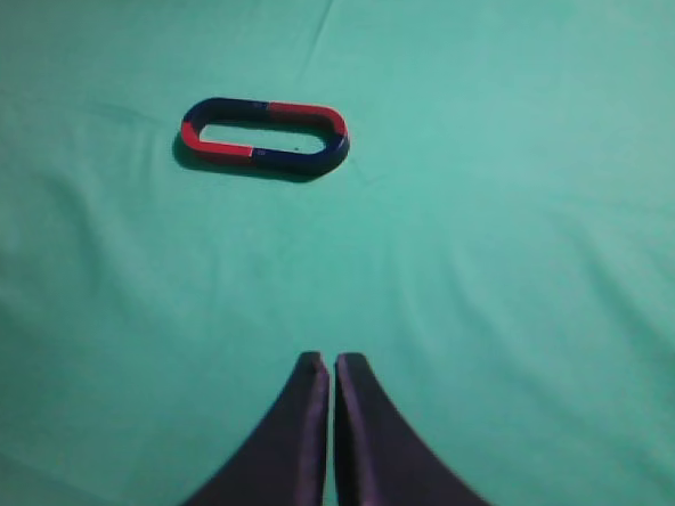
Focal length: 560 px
Locate any navy magnet and estimate the distance from the camera (meters).
(307, 158), 0.493 meters
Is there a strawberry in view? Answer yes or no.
no
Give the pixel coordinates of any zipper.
not visible
